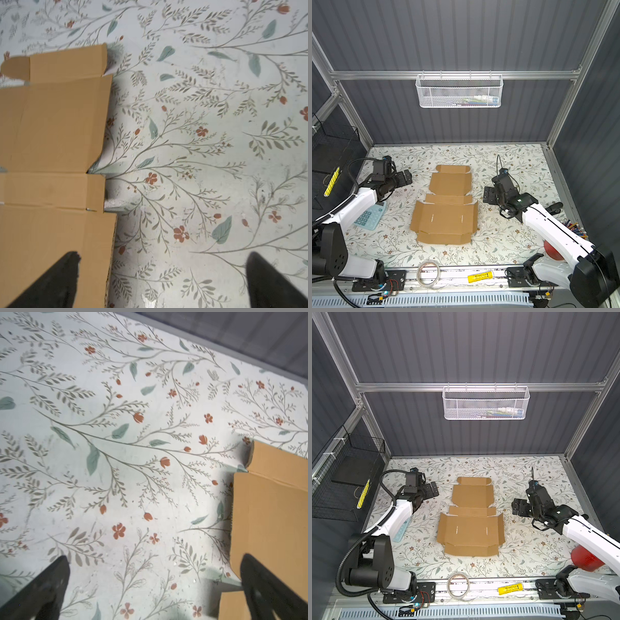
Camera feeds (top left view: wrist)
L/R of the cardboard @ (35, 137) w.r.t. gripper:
Left.
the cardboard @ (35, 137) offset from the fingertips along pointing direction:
231 millimeters.
